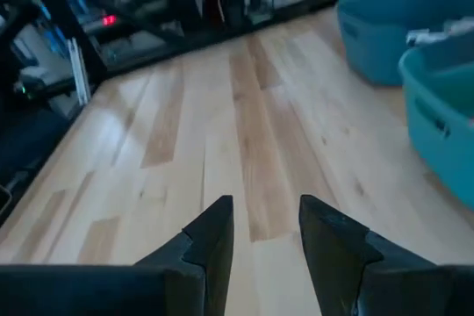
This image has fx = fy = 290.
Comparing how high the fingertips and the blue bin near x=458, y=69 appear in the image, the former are lower.
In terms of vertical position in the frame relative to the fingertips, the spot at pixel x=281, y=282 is further down.
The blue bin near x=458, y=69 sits 25.7 centimeters from the gripper's fingertips.
